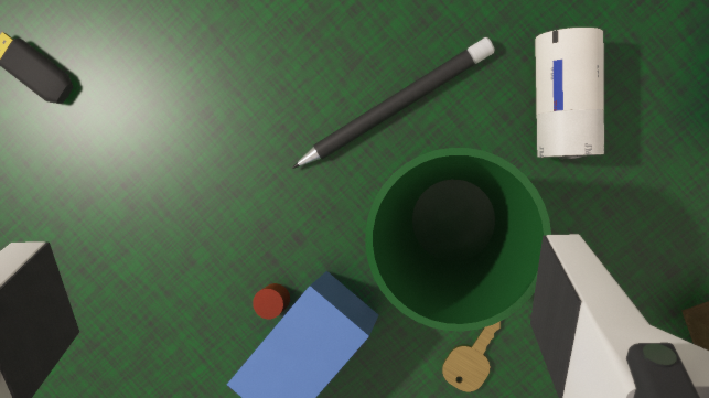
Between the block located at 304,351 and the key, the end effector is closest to the block.
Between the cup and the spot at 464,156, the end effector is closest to the spot at 464,156.
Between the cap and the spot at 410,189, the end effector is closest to the spot at 410,189.
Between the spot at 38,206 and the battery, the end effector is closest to the battery.
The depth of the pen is 11.8 inches.
